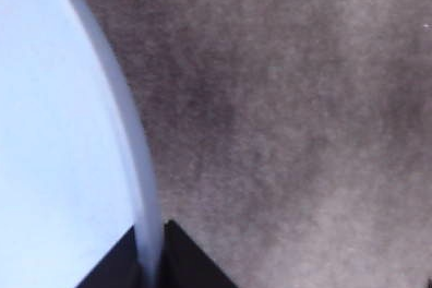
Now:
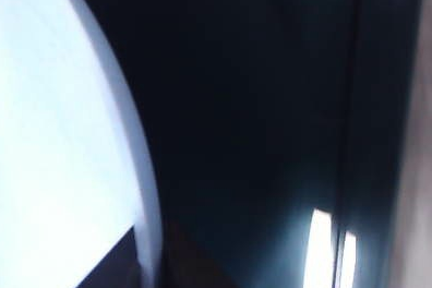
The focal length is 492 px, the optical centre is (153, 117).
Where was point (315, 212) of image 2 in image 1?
out of view
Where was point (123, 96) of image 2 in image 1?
moved
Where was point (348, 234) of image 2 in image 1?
out of view
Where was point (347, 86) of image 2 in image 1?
out of view
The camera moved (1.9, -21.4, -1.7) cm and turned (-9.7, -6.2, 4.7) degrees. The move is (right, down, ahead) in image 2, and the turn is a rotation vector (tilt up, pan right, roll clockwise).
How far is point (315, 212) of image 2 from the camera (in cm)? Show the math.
In image 1: out of view, so can't triangulate
Depth by eye: about 12.8 cm
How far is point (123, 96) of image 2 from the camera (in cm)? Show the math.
In image 1: it moved, so can't triangulate
Depth by eye: about 9.4 cm
